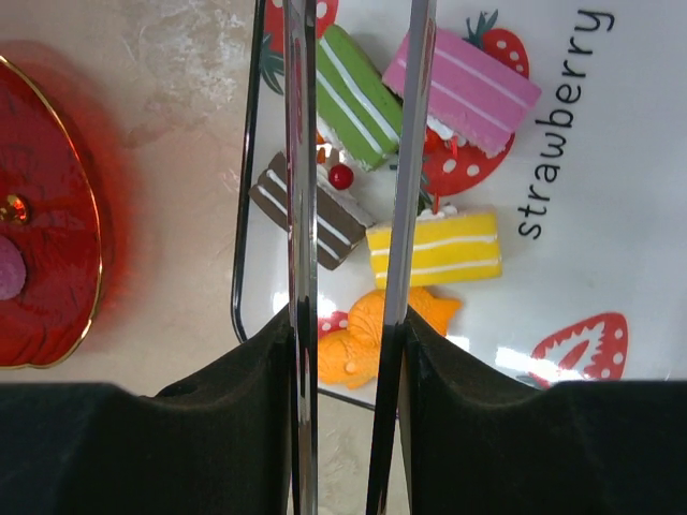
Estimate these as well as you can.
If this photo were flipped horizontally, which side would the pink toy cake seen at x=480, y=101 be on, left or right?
left
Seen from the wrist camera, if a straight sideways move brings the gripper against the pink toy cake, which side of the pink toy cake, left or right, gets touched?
left
